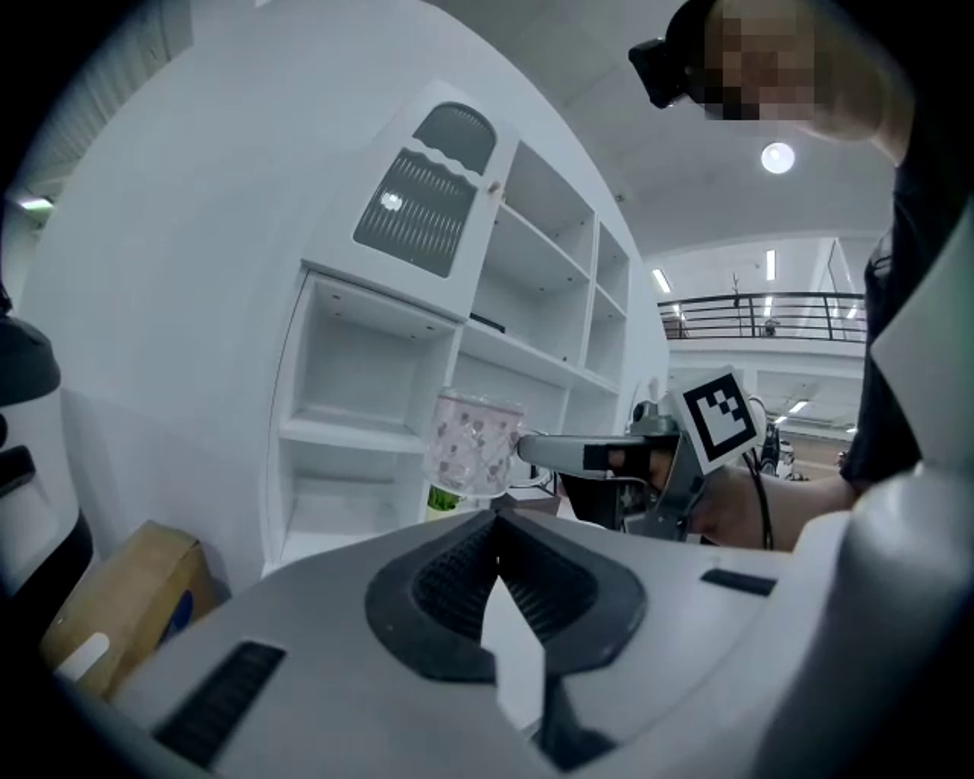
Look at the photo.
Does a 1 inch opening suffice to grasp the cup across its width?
No.
